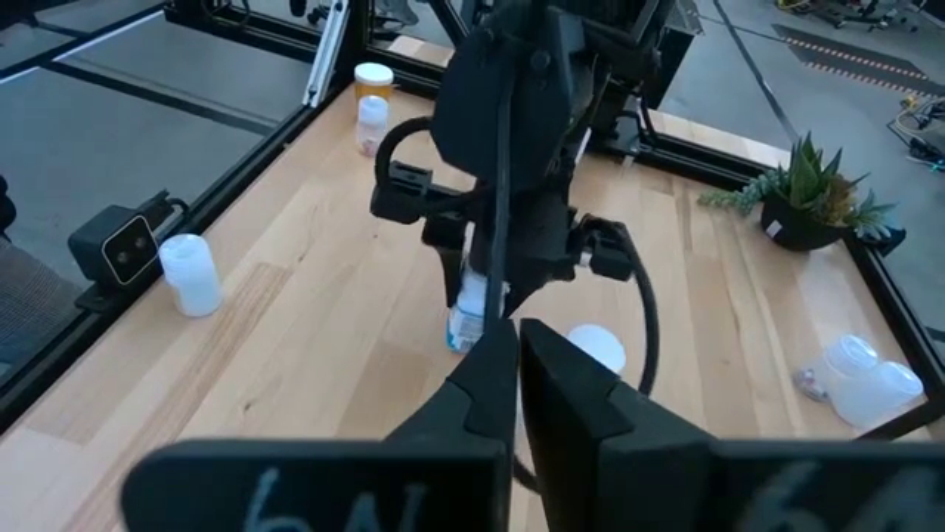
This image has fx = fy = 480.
est. length of the white-capped labelled medicine bottle at column 185, row 256 ... 3 inches
nearest pick (the white cap at column 372, row 74, the white-capped labelled medicine bottle at column 185, row 256) ... The white-capped labelled medicine bottle
Euclidean distance the white-capped labelled medicine bottle at column 185, row 256 to the white cap at column 372, row 74 ... 13 inches
